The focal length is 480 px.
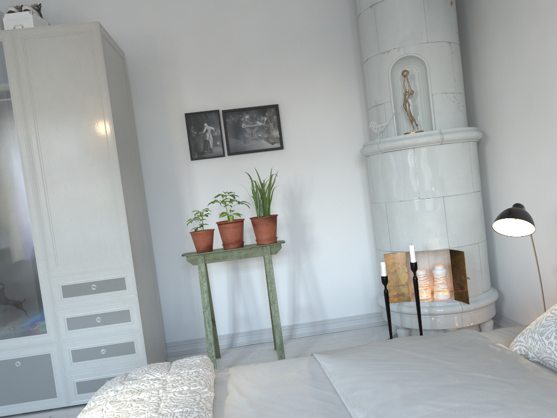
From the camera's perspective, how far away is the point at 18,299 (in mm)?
5059

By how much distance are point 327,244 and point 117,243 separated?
1.55 m

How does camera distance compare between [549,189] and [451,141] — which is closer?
[549,189]

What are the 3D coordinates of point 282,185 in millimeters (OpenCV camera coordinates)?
(30, -242, 3594)

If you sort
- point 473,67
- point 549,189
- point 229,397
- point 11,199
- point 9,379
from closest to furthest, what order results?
1. point 229,397
2. point 549,189
3. point 9,379
4. point 473,67
5. point 11,199

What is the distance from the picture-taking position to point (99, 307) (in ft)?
9.16

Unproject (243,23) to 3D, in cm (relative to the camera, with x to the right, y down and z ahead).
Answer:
(-25, -141, 351)

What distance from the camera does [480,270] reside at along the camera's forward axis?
9.79ft

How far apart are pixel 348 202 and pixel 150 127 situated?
1559 mm

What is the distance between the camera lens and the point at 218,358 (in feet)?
11.0

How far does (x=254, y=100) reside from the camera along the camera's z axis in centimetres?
355

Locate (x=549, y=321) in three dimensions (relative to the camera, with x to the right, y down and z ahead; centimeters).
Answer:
(75, 29, 134)

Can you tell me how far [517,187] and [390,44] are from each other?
3.79ft

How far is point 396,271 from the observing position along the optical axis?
3.03 meters

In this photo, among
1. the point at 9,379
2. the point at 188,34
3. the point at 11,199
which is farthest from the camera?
the point at 11,199

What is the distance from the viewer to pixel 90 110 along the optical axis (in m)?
2.74

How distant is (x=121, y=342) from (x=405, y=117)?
221cm

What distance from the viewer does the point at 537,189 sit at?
2.70 meters

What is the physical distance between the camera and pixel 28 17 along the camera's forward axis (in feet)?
9.31

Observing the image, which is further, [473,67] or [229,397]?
[473,67]

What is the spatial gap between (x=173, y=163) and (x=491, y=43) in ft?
7.38

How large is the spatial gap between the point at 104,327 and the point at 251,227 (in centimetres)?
126
